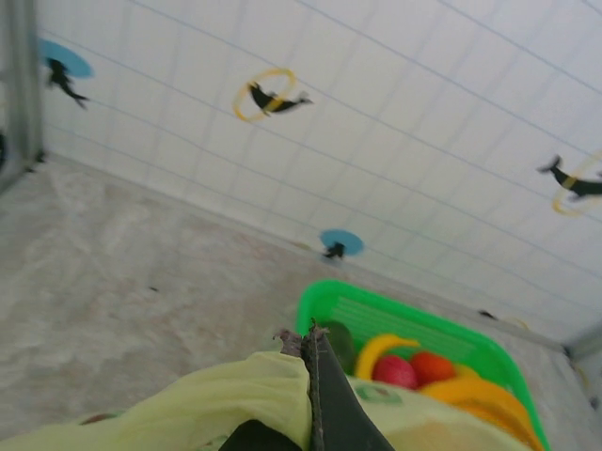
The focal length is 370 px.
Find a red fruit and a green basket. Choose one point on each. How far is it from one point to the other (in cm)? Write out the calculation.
Red fruit: pixel (391, 370), depth ≈ 51.3 cm
Green basket: pixel (369, 314), depth ≈ 56.1 cm
Difference across the image ≈ 7.2 cm
Depth difference = 56.1 − 51.3 = 4.8 cm
Total distance = √(difference across the image² + depth difference²) = √(7.2² + 4.8²) = 8.7 cm
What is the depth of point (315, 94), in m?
0.537
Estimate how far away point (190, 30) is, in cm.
49.3
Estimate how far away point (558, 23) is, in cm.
45.3
